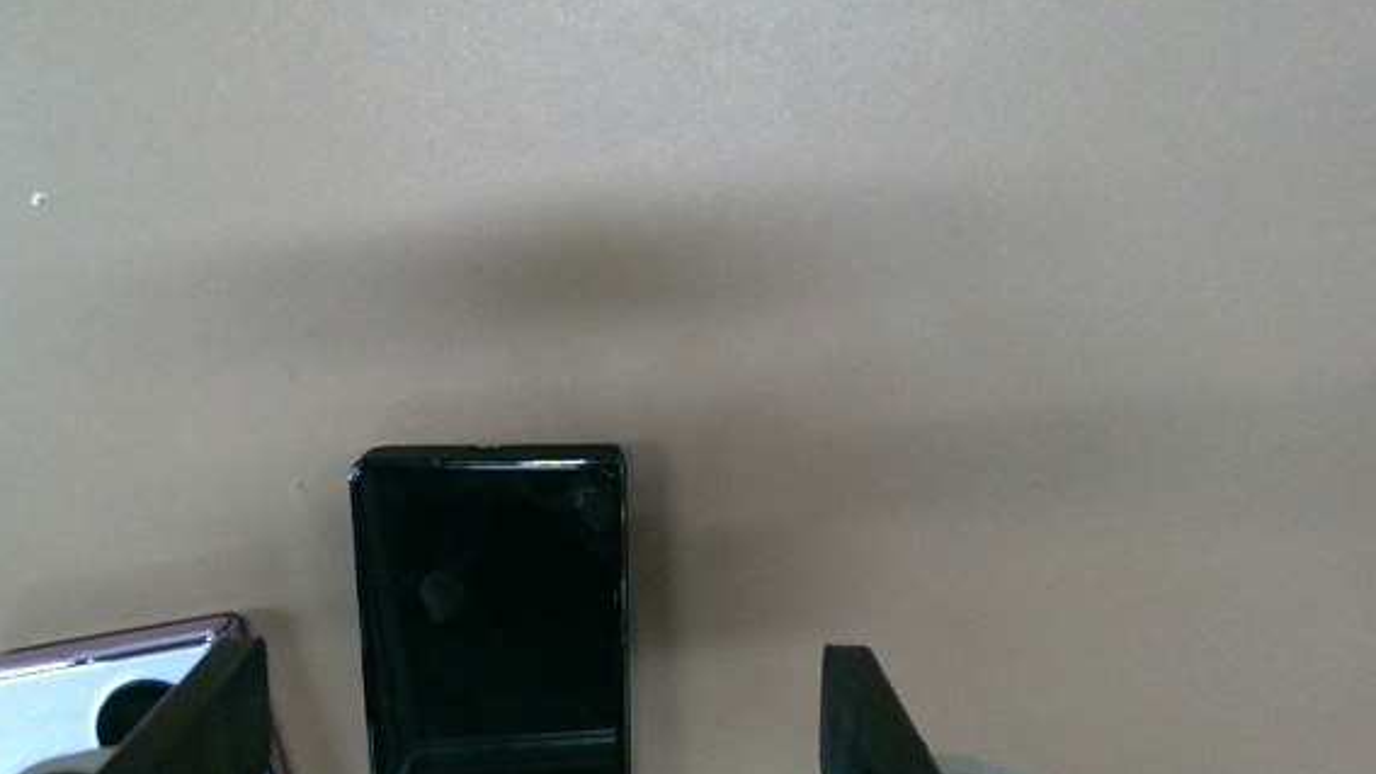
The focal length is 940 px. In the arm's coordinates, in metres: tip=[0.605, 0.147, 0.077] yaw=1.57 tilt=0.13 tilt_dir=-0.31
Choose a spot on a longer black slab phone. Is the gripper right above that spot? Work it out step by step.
Longer black slab phone: pixel (489, 547)
Going straight down, the gripper lands at: (577, 493)
Offset right in the image ≈ -0.023 m
Offset up in the image ≈ -0.014 m
Image right, in the arm's axes = (cos(yaw), sin(yaw)) = (cos(1.57), sin(1.57)) = (0.001, 1.000)
Image up, in the arm's axes = (-sin(yaw), cos(yaw)) = (-1.000, 0.001)
Move = offset right × image right + offset up × image up = -0.023 × (0.001, 1.000) + (-0.014) × (-1.000, 0.001) = (0.014, -0.023) m
Goal = tip + move = (0.605, 0.147) + (0.014, -0.023) = (0.619, 0.124) m
Distance to move = √(0.014² + (-0.023)²) = 0.027 m
Lined up (within 0.02 m)? 0.027 ≥ 0.02, so no
